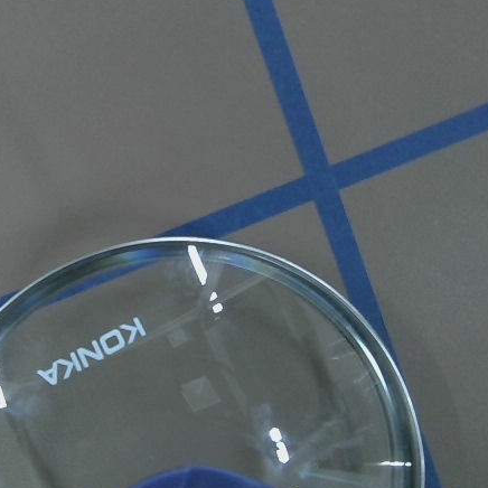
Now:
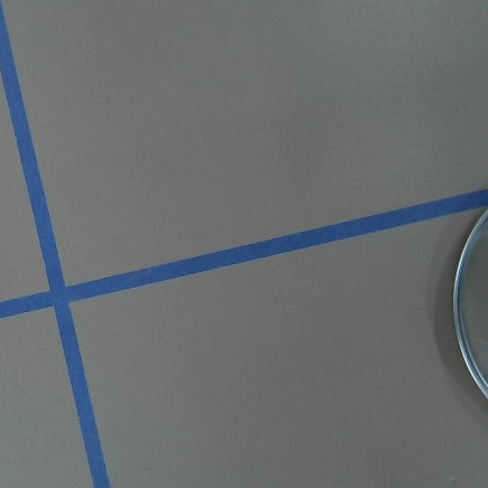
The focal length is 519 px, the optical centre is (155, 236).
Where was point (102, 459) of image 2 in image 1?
out of view
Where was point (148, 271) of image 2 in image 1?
out of view
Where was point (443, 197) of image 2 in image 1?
out of view
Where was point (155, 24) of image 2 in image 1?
out of view
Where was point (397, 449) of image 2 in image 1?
out of view
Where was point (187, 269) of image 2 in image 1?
out of view
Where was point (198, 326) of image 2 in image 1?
out of view
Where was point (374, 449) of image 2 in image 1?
out of view
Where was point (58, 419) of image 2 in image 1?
out of view
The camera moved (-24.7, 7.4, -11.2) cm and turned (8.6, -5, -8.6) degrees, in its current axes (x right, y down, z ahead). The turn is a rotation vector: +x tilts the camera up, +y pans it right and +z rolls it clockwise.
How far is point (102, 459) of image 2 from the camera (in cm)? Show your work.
Match in image 1: out of view, so can't triangulate
Estimated depth ≈ 32.6 cm
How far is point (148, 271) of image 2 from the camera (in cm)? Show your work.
Match in image 1: out of view, so can't triangulate
Estimated depth ≈ 32.7 cm
